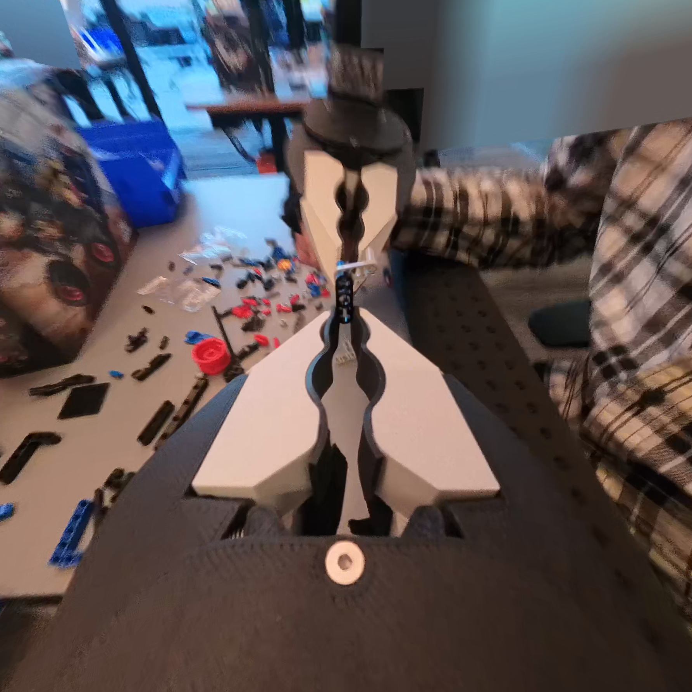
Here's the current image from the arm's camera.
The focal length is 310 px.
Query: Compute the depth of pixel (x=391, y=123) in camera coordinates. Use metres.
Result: 0.231 metres
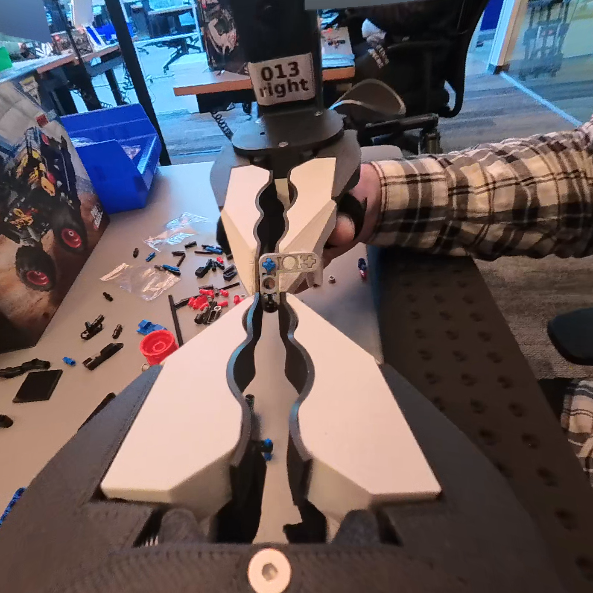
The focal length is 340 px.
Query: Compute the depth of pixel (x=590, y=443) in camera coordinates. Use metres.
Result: 0.270 metres
